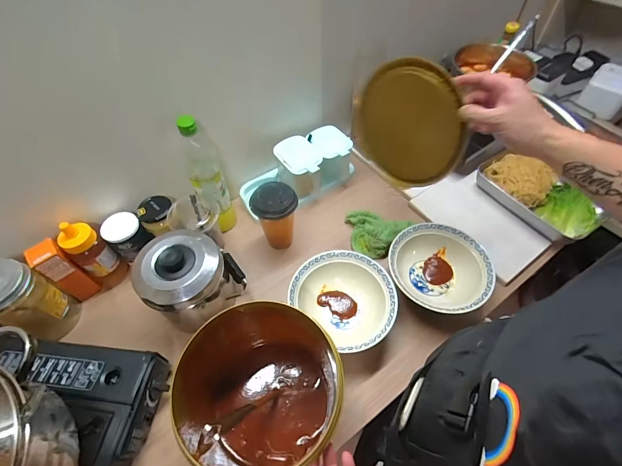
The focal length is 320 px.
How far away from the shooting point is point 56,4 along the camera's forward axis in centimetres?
40.5

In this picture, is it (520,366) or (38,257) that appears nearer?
(520,366)

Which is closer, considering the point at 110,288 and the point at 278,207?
the point at 278,207

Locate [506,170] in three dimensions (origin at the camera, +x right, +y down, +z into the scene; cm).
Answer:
(45.7, -14.6, 75.3)

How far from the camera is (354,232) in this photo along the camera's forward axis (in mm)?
723

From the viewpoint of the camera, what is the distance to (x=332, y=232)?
2.414ft

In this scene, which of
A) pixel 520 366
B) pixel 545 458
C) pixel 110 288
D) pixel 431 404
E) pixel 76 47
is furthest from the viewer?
pixel 110 288

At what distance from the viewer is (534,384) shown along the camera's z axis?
0.22 m

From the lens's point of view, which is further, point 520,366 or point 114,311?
point 114,311

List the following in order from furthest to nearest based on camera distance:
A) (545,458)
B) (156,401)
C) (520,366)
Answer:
(156,401) > (520,366) > (545,458)

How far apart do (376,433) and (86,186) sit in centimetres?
68.6

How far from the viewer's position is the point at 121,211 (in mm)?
645

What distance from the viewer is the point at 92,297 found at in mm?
654

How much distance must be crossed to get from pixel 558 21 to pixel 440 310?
1.33 meters

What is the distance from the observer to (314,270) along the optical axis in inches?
24.38

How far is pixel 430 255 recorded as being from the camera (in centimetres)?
66.3

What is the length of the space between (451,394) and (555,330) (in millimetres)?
135

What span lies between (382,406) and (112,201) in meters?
0.63

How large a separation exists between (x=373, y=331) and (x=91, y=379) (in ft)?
1.52

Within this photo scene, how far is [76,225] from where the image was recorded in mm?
582

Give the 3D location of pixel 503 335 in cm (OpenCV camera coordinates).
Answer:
(18.0, 9.6, 30.3)

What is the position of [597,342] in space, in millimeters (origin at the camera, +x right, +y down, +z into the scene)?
(174, 66, 196)

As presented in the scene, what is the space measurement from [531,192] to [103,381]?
0.90 m
